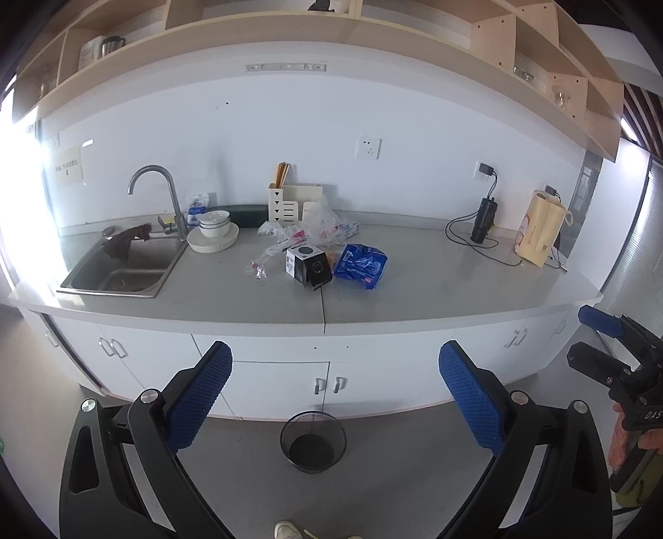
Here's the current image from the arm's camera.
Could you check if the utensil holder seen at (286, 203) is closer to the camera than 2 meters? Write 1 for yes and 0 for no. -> 1
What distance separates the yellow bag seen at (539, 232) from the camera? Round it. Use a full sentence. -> The depth of the yellow bag seen at (539, 232) is 0.95 meters.
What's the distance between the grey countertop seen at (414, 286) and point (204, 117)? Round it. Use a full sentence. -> Taking depth into account, the grey countertop seen at (414, 286) and point (204, 117) are 1.01 meters apart.
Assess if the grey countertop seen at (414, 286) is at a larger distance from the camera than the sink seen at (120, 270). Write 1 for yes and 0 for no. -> 0
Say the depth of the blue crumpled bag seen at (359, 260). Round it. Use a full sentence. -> The blue crumpled bag seen at (359, 260) has a depth from the camera of 0.73 meters.
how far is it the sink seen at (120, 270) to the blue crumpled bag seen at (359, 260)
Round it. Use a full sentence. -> From the sink seen at (120, 270) to the blue crumpled bag seen at (359, 260) it is 1.14 meters.
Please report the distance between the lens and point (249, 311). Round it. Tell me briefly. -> Along the camera's viewing axis, point (249, 311) is 0.63 meters out.
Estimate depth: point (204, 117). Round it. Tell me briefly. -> The range from the camera to point (204, 117) is 0.76 meters.
